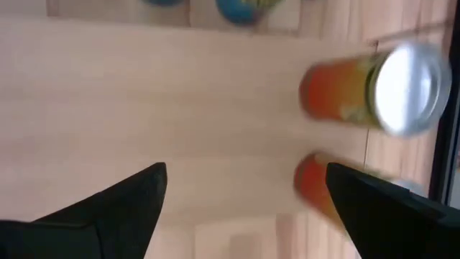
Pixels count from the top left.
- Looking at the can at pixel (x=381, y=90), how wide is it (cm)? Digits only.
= 5.8
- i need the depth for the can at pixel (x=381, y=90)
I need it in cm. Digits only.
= 16.2
